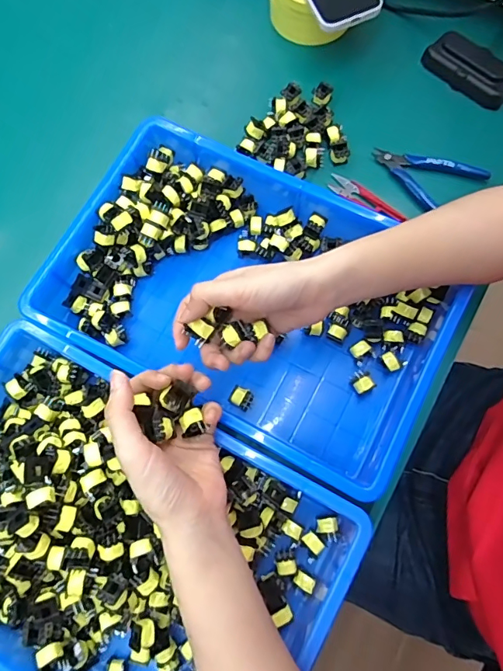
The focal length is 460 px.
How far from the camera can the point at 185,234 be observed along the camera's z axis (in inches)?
18.78

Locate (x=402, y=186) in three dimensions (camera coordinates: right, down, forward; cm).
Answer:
(16.6, -16.4, 50.4)

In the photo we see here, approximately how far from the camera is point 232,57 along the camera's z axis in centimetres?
56.3

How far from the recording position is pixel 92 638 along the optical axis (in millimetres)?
385

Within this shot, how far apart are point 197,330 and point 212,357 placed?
2.5cm

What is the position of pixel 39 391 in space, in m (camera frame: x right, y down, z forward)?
(-0.205, 0.054, 0.443)

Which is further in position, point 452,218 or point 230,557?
point 452,218

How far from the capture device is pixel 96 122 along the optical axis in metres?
0.556

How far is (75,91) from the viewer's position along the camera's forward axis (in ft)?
1.899

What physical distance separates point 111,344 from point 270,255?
185mm

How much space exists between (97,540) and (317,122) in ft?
1.562

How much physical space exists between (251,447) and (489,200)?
28.3cm

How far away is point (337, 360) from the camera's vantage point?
18.03 inches

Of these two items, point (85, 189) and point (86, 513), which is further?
point (85, 189)

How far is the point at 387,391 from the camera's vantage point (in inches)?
17.55

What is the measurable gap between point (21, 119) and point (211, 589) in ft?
1.872

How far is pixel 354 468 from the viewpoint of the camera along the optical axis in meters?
0.424

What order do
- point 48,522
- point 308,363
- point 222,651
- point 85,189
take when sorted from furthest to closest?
point 85,189, point 308,363, point 48,522, point 222,651

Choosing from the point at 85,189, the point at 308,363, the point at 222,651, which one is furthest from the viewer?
the point at 85,189

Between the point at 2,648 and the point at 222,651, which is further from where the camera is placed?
the point at 2,648

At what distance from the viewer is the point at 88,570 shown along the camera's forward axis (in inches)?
13.89

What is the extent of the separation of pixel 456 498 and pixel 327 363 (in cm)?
19.8

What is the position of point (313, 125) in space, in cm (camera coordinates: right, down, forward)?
(7.1, -23.8, 51.8)
